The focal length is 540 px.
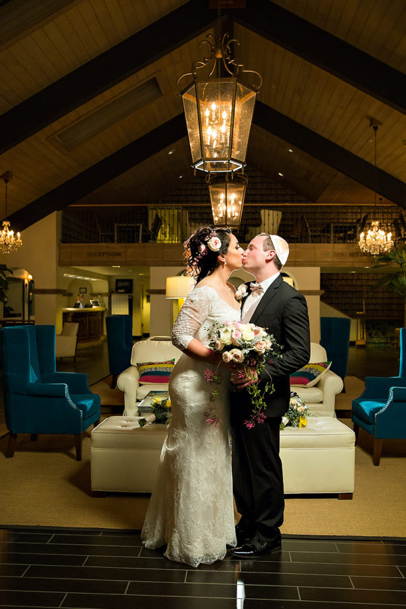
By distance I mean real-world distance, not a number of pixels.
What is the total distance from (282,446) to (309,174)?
39.6ft

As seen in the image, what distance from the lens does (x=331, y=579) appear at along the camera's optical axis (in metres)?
2.62

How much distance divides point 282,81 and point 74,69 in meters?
4.00

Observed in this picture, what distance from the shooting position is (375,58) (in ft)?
25.0

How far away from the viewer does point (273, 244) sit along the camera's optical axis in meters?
2.90

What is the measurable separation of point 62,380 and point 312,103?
7474 mm

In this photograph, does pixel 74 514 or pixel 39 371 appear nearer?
pixel 74 514

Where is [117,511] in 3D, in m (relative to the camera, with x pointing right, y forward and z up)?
(-0.56, 3.52, -1.36)

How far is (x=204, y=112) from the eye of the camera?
350cm

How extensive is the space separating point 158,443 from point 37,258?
1123cm

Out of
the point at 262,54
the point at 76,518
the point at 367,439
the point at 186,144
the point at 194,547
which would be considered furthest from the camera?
the point at 186,144

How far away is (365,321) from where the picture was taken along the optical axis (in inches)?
674

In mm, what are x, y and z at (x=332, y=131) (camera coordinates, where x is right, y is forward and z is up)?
(2551, 10582, 3409)

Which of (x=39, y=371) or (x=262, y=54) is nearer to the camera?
(x=39, y=371)

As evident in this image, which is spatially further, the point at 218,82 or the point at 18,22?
the point at 18,22

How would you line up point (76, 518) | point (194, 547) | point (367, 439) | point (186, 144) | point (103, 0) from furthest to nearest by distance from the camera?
1. point (186, 144)
2. point (103, 0)
3. point (367, 439)
4. point (76, 518)
5. point (194, 547)

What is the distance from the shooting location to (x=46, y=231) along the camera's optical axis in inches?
548

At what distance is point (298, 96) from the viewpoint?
10.2m

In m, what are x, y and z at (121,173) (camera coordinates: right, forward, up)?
(-1.94, 12.80, 3.14)

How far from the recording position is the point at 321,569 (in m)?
2.72

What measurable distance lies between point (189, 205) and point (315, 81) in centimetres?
530

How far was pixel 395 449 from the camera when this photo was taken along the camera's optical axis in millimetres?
5089

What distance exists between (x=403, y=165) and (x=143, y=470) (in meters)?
8.46
